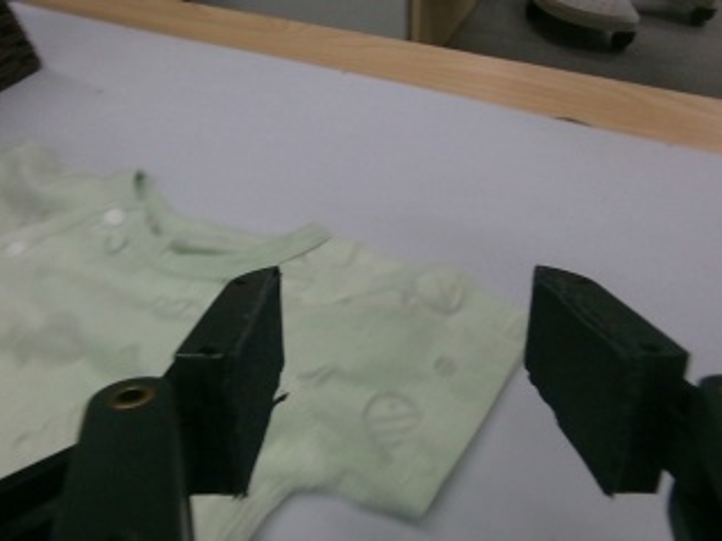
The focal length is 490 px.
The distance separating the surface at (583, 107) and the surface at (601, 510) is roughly 268 millimetres.
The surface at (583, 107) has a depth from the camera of 329 millimetres.
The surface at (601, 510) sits 151 millimetres from the camera.
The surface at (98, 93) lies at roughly 328 millimetres from the camera.
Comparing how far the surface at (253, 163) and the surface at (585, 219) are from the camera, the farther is the surface at (253, 163).
